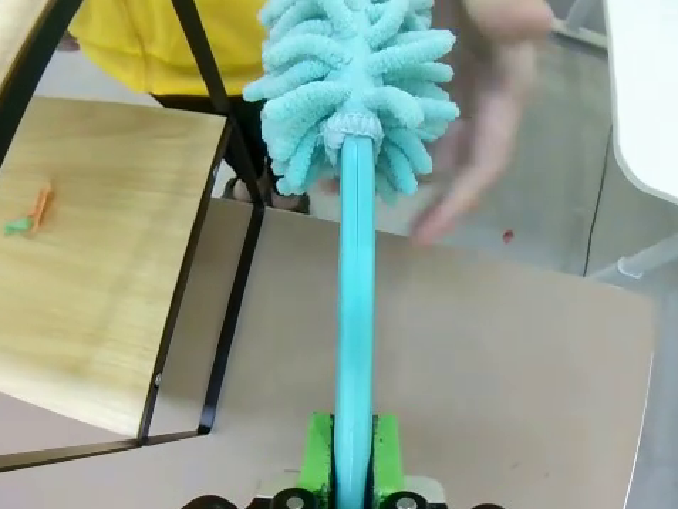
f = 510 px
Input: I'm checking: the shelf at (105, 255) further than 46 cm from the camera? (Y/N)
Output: N
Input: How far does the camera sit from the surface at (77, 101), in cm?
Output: 30.7
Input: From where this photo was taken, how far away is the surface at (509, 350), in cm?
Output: 42.8
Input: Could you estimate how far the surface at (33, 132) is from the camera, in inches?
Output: 11.8
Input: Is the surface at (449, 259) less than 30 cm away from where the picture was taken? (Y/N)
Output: N
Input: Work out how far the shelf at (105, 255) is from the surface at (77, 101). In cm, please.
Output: 11.6
